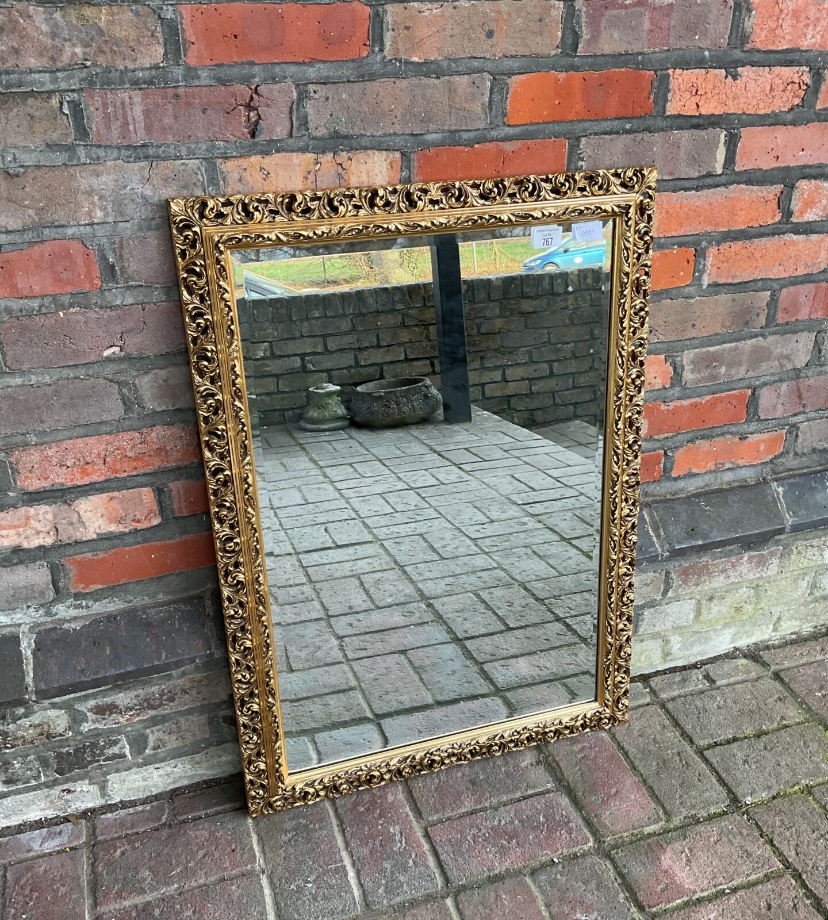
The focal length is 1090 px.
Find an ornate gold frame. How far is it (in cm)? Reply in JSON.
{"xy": [234, 443], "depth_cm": 121.3}
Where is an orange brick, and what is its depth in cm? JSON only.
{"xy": [104, 456], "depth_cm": 122.6}
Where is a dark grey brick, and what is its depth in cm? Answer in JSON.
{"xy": [119, 646], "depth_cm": 128.5}
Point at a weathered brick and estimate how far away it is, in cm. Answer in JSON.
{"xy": [191, 114], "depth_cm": 112.3}
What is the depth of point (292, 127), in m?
1.15
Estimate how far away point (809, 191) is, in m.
1.37
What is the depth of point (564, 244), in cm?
125.2
